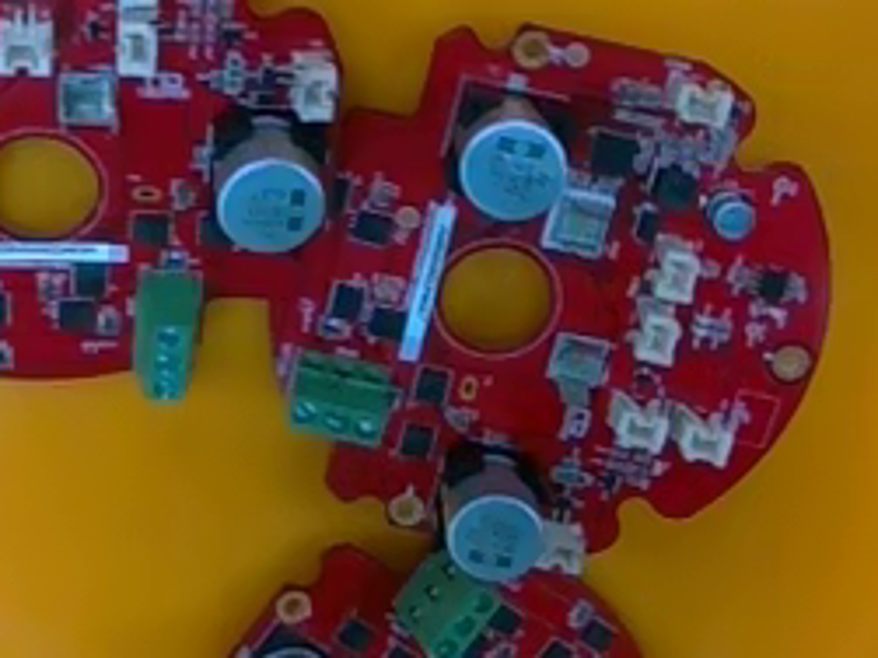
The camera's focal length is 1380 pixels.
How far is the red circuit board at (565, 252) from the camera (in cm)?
23.6
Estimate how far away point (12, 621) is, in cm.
24.9
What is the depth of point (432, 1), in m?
0.217
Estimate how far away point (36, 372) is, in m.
0.231
